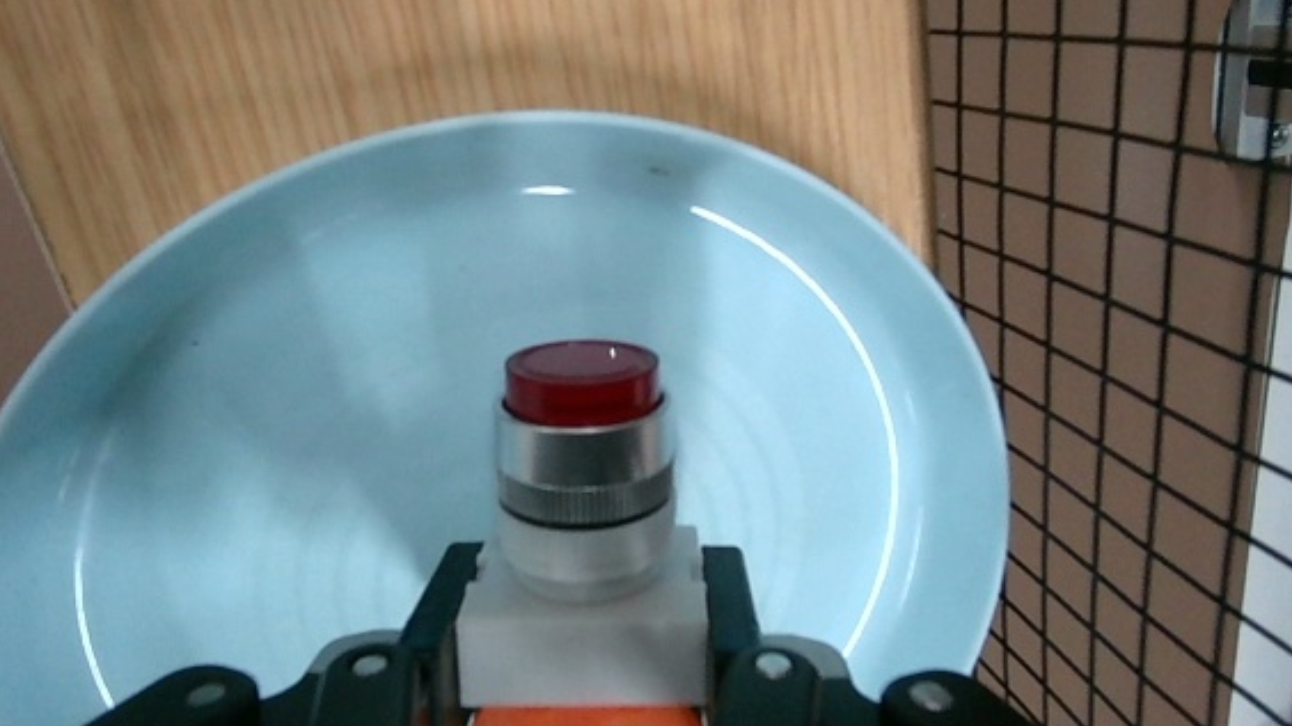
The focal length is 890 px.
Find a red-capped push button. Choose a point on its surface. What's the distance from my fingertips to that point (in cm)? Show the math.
Where the fingertips would meet: pixel (592, 627), depth ≈ 16.4 cm
Red-capped push button: pixel (578, 383), depth ≈ 12.7 cm
Ahead = object depth - fingertip depth = 12.7 - 16.4 = -3.7 cm
Right of the fingertips ≈ 0.0 cm
Down from the fingertips ≈ -4.9 cm
Total distance = sqrt(ahead^2 + right^2 + down^2) = sqrt((-3.7)^2 + 0.0^2 + (-4.9)^2) = 6.1 cm
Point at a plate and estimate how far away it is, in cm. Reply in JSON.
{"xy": [232, 475], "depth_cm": 14.8}
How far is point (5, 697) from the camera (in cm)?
14.0
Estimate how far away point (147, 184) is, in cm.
13.6
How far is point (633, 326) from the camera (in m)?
0.159
